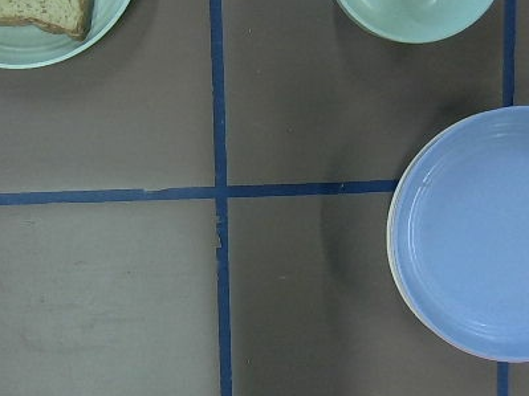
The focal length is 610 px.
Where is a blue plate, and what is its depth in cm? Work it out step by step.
Position in the image: (512, 215)
Edge pixels: (511, 107), (511, 360)
Size in pixels = 360 - 107 = 253 px
True size: about 20.2 cm
Distance from the camera = focal length * true size / size in pixels = 610 * 20.2 / 253 = 48.7 cm
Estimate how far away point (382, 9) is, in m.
0.49
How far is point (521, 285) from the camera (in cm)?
51.5
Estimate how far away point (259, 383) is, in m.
0.53
